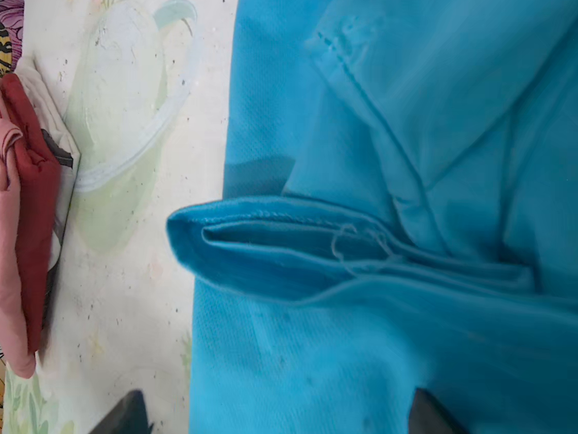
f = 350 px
<question>Left or right: which lateral move takes the gripper toward the cloth @ (0, 252)?</question>
<answer>left</answer>
<question>Going from the fabric @ (37, 166) to the cloth @ (0, 252), what are the camera-frame left/right, up/down and forward/back distances?</question>
<answer>left 28 millimetres / down 69 millimetres / back 6 millimetres</answer>
